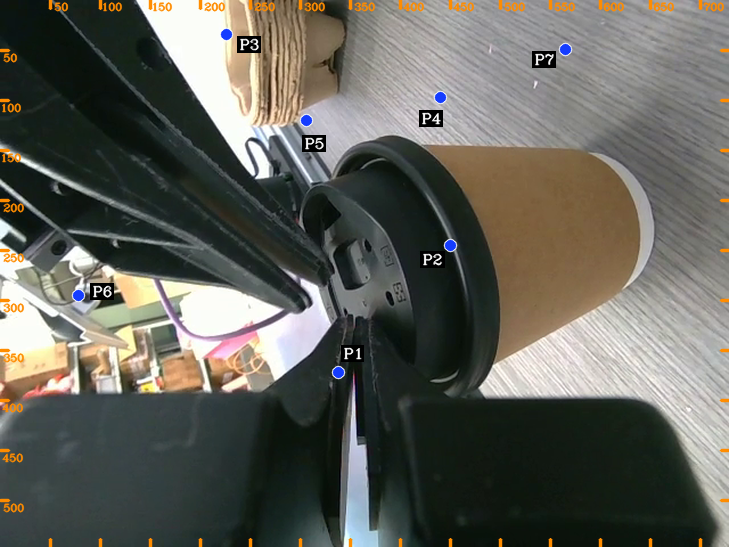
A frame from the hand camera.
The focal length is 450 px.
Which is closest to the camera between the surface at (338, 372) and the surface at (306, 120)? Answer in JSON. {"value": "surface at (338, 372)"}
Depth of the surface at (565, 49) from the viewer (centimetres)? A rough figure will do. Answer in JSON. {"value_cm": 18}
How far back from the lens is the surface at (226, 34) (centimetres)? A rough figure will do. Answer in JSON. {"value_cm": 38}
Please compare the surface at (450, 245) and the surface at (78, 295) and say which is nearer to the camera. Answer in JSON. {"value": "surface at (450, 245)"}
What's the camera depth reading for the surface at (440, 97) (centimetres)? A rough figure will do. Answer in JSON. {"value_cm": 26}
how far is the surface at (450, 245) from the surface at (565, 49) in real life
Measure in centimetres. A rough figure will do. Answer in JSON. {"value_cm": 12}
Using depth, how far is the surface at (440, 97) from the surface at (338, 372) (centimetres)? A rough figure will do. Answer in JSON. {"value_cm": 21}
